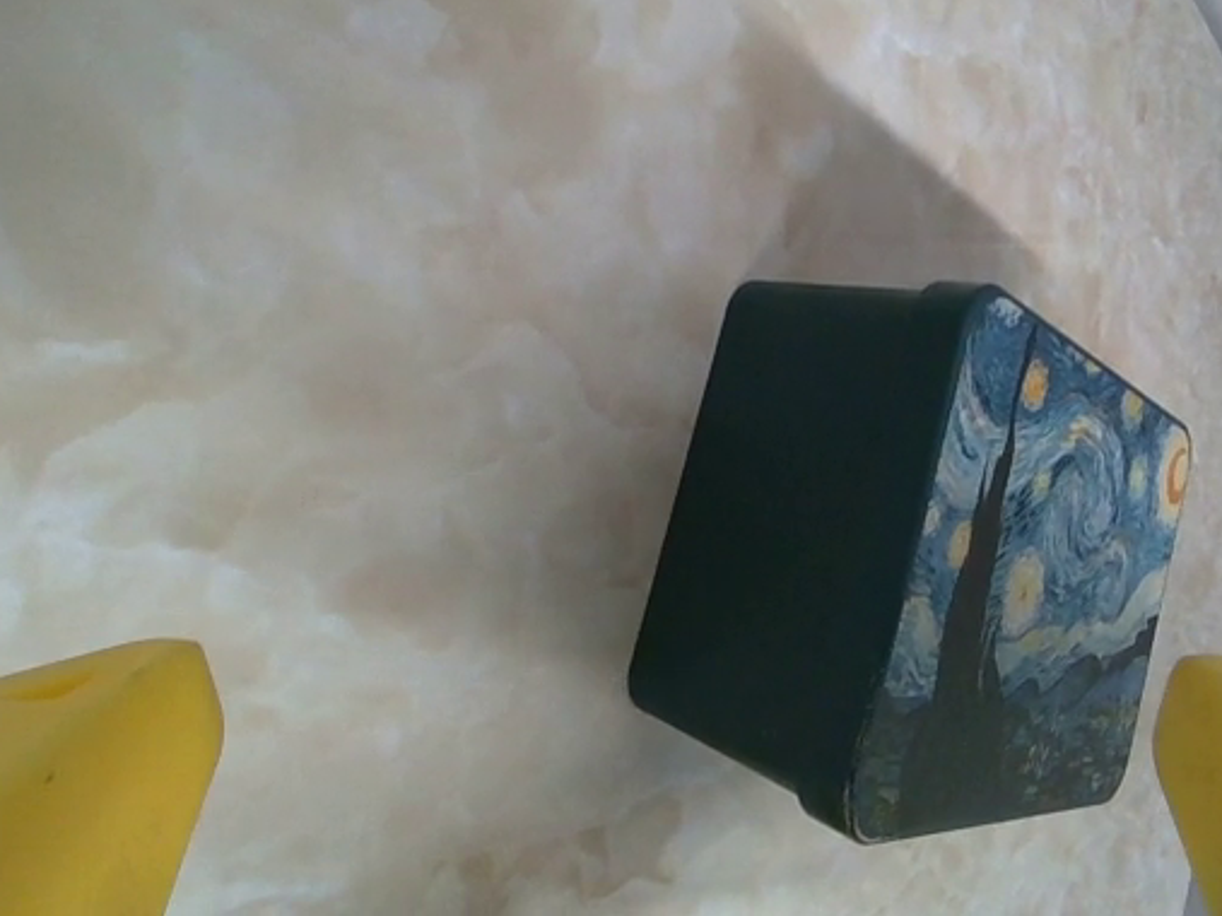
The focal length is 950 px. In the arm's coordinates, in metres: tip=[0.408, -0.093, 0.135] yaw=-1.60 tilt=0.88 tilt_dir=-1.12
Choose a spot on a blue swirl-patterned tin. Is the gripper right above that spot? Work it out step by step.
Blue swirl-patterned tin: at (890, 562)
Spot straight below the gripper: (220, 492)
Offset right in the image: about 0.113 m
Offset up in the image: about -0.023 m
Image right, in the arm's axes = (cos(yaw), sin(yaw)) = (cos(-1.60), sin(-1.60)) = (-0.029, -1.000)
Image up, in the arm's axes = (-sin(yaw), cos(yaw)) = (1.000, -0.029)
Move = offset right * image right + offset up * image up = 0.113 * (-0.029, -1.000) + (-0.023) * (1.000, -0.029) = (-0.026, -0.112) m
Goal = tip + move = (0.408, -0.093) + (-0.026, -0.112) = (0.382, -0.205) m
Length of the move = sqrt((-0.026)^2 + (-0.112)^2) = 0.115 m
Lined up (within 0.02 m)? 0.115 >= 0.02, so no
